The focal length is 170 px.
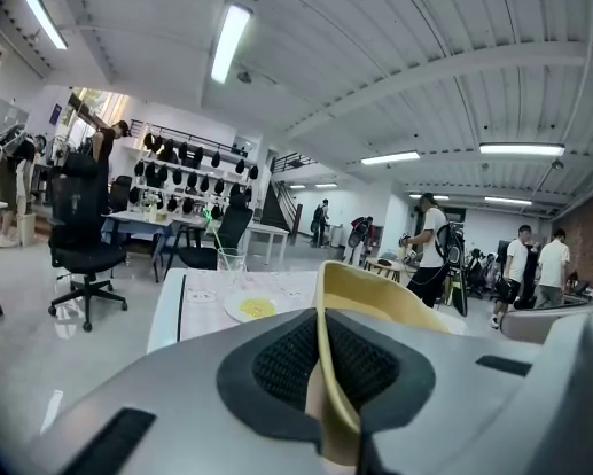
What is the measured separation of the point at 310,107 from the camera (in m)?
2.505

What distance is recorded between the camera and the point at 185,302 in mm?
358

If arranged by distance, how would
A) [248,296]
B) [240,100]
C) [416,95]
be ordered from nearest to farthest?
[248,296]
[416,95]
[240,100]

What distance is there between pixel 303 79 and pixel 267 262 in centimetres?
317.3

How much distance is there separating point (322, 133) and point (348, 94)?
1.390m

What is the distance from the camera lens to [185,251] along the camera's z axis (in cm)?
174.9

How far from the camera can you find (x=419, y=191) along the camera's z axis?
4502mm

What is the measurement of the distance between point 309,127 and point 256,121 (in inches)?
50.57

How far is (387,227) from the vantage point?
465.7 cm

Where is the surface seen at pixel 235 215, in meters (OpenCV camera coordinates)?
(-0.723, -0.258, 2.019)

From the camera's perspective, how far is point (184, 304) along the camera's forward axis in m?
0.349

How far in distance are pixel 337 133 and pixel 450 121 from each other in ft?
7.042

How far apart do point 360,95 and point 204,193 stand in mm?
2913

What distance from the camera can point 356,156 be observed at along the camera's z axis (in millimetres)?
4099

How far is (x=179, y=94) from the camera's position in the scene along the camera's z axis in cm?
244.2

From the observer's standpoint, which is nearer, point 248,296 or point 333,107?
point 248,296

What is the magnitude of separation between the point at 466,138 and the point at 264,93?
3524 mm

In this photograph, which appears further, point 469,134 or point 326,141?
point 326,141

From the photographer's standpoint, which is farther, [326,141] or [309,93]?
[326,141]

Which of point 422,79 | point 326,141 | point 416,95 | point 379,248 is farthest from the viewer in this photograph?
point 379,248

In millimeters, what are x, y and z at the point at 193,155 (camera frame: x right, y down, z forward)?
(-1783, -1345, 2587)

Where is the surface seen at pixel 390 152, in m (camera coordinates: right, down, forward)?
(2.102, -1.944, 3.289)

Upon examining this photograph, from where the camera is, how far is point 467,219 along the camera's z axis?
3.930m
